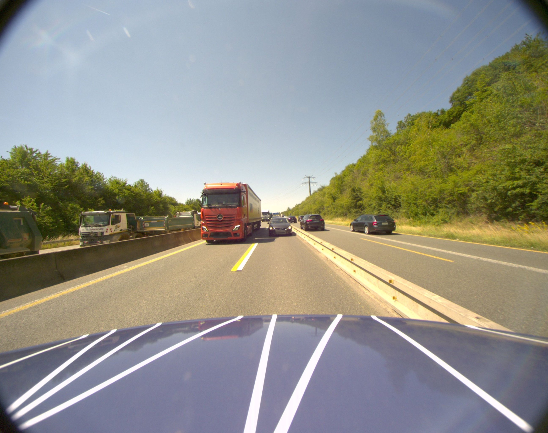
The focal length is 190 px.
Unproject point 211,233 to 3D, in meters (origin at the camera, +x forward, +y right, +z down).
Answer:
(11.10, -3.66, 0.87)

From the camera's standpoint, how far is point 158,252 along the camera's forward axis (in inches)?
375

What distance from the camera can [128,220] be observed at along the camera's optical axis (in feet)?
55.7

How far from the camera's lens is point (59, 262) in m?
5.31

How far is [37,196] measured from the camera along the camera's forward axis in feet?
82.0

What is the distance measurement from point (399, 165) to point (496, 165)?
16.9 m

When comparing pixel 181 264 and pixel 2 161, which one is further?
pixel 2 161

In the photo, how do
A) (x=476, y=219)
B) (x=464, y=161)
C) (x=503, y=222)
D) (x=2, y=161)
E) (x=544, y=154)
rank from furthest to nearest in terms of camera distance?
(x=2, y=161) > (x=464, y=161) > (x=476, y=219) > (x=503, y=222) > (x=544, y=154)

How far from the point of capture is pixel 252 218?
15.9 m

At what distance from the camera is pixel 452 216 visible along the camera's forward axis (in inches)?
555

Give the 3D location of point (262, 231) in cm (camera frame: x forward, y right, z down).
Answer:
(2166, -141, 143)

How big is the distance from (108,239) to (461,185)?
1031 inches

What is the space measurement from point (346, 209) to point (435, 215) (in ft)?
63.2

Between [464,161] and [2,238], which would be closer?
[2,238]

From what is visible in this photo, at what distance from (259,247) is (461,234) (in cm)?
1112

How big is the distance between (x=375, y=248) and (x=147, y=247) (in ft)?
34.9

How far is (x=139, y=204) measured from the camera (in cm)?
4534

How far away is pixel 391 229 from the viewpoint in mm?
11108

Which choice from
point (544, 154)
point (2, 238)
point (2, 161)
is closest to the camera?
point (2, 238)

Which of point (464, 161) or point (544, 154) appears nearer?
point (544, 154)

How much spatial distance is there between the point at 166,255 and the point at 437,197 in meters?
18.9

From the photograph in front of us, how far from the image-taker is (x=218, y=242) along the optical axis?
13.3 metres

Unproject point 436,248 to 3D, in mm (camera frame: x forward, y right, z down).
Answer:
(8530, 7163, 1311)
